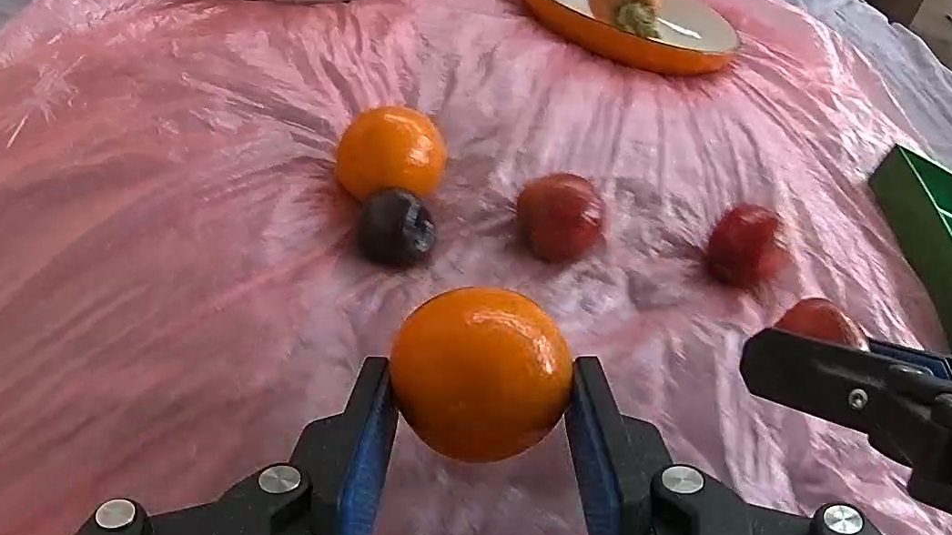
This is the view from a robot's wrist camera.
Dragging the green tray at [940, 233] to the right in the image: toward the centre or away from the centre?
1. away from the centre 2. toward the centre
1
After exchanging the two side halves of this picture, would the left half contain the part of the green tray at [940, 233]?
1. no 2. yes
2
